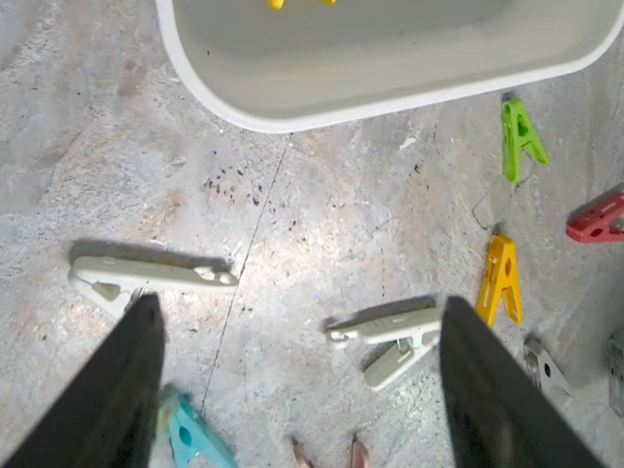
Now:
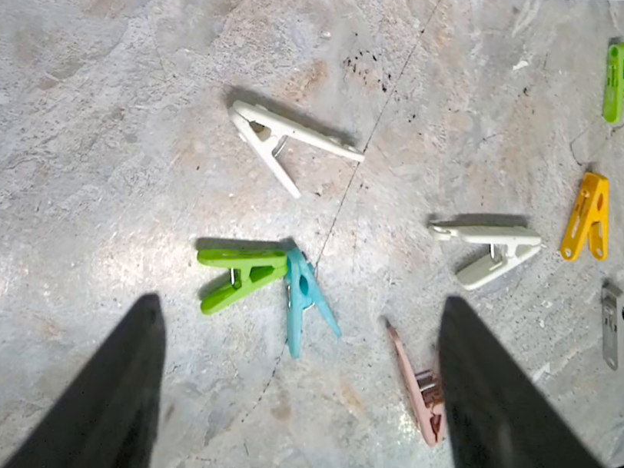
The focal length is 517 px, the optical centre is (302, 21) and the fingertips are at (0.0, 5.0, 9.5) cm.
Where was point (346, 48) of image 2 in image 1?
[206, 169]
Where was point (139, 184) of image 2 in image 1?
out of view
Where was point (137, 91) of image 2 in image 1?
out of view
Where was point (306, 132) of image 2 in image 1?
[165, 275]
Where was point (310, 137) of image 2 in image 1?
[169, 281]
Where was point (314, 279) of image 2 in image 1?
[199, 423]
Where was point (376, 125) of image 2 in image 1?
[251, 242]
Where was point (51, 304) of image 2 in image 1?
out of view
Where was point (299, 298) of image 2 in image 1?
[183, 450]
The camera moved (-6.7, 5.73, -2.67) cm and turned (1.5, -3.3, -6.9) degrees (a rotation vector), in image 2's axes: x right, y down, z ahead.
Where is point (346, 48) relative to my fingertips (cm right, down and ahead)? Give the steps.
Same point in image 1: (206, 169)
Lens distortion: small
Without the rotation = (206, 169) rotated by (-1.5, 3.3, 6.9) degrees = (218, 171)
Parallax in x = 218 - 346 = -128 px
Pixels from centre = 218 - 302 = -84 px
Depth = (focal length × move right - pixels from centre × move ahead) / parallax = (517 × (-6.7) - (-84) × (-2.67)) / (-128) = (-3463.9 - 224.28) / (-128) = -3688.18 / (-128) = 28.8 cm
Right of the camera = (x - centre x) × depth / focal length = (346 - 302) × 28.8 / 517 = 2.5 cm
Down from the camera = (y - centre y) × depth / focal length = (48 - 21) × 28.8 / 517 = 1.5 cm
From the fingertips = (right, down, depth) - fingertips = (2.5, 1.5, 28.8) - (0.0, 5.0, 9.5) = (2.5, -3.5, 19.3) cm
Between the fingers? no
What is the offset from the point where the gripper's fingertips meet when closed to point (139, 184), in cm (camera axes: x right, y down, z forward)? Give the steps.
Same point in image 1: out of view, so can't triangulate
Depth ≈ 26.0 cm
Right of the camera ≈ -8.2 cm
Down from the camera ≈ 7.7 cm
From the fingertips = (right, down, depth) - fingertips = (-8.2, 7.7, 26.0) - (0.0, 5.0, 9.5) = (-8.2, 2.7, 16.5) cm
Between the fingers? no
